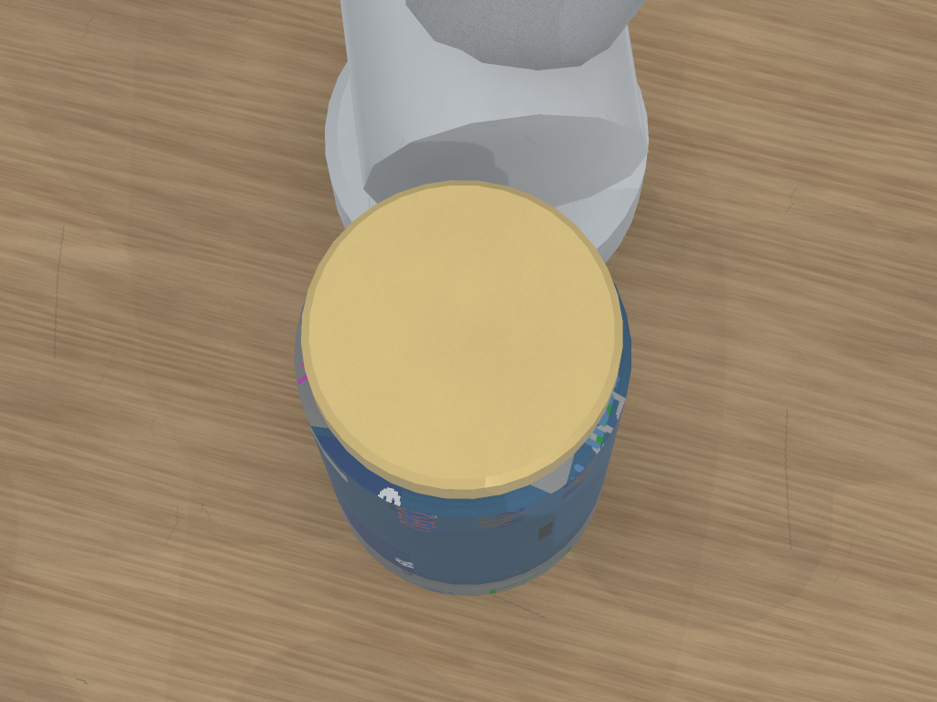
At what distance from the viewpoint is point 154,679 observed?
60.1cm

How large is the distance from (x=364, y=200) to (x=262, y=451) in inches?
3.27

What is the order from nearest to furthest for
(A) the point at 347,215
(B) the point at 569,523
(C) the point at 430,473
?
(C) the point at 430,473 → (B) the point at 569,523 → (A) the point at 347,215

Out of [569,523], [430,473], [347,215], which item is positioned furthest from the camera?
[347,215]

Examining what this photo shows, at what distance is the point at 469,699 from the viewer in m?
0.599

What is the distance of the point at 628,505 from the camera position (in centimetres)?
61.3

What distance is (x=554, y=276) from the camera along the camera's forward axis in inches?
18.67

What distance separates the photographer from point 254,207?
25.18 inches

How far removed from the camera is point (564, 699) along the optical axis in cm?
59.8

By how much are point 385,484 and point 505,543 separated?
54mm

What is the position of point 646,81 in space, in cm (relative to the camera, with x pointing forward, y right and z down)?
(64.9, 5.7, -8.6)

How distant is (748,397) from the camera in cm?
62.2

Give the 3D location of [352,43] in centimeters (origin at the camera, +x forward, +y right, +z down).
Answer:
(52.8, -3.0, -8.0)

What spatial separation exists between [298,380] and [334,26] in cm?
20.1

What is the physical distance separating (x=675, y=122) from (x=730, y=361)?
0.263ft

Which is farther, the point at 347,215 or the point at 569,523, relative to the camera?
the point at 347,215

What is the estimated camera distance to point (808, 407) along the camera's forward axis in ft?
2.036

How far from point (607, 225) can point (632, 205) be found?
0.043 feet

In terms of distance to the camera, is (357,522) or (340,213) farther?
(340,213)

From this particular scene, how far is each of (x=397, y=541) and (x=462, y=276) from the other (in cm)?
9.2

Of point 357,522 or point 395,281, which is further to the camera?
point 357,522

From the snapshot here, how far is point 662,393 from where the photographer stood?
62.2cm

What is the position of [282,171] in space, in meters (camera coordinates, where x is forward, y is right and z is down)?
(0.643, -0.059, -0.057)
